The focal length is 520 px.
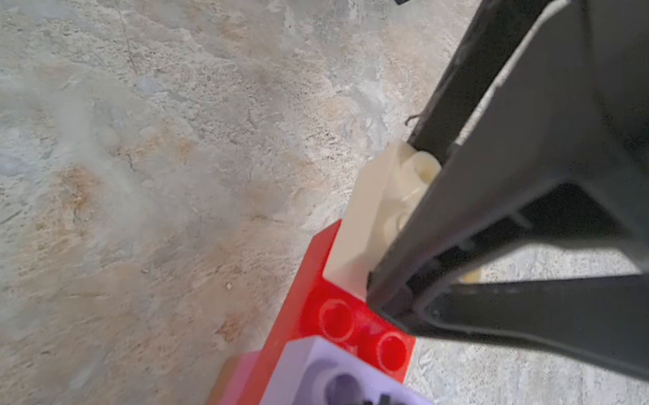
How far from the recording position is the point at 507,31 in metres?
0.106

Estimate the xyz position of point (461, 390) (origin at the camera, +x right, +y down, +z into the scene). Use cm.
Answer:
(5.6, 6.9, 21.1)

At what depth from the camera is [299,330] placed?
127mm

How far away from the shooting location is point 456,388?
0.210 m

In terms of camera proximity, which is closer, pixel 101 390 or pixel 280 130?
pixel 101 390

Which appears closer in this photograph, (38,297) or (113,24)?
(38,297)

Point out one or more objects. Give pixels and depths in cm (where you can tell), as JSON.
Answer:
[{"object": "cream brick", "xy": [381, 200], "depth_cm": 12.2}, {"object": "red oblong brick", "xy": [351, 318]}]

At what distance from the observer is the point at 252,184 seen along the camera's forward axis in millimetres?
200

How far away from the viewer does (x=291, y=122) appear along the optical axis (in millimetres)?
213

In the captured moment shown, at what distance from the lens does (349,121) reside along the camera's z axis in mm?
224

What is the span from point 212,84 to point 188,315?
8.0 cm

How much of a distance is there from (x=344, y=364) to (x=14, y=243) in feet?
0.373

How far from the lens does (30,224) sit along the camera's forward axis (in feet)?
0.558

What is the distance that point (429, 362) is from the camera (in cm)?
20.9

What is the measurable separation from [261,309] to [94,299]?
53mm

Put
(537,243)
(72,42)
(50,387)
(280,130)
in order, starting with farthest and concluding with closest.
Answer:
(280,130) → (72,42) → (50,387) → (537,243)

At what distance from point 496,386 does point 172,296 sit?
0.133m

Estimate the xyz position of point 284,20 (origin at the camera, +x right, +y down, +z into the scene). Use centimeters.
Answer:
(-1.7, -7.6, 22.3)
